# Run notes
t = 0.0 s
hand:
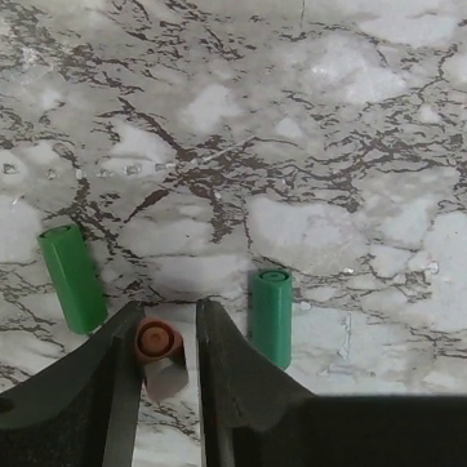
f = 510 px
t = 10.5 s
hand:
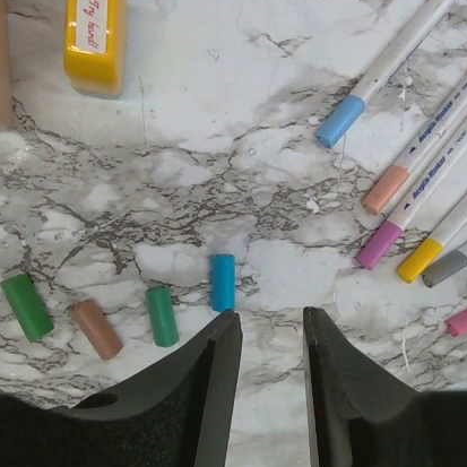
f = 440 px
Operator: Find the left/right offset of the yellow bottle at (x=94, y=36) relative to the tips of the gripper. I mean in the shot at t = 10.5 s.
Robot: Left 64 mm.
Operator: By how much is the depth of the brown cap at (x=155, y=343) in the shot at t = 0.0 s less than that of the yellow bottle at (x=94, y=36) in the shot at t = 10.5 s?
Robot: 29 mm.
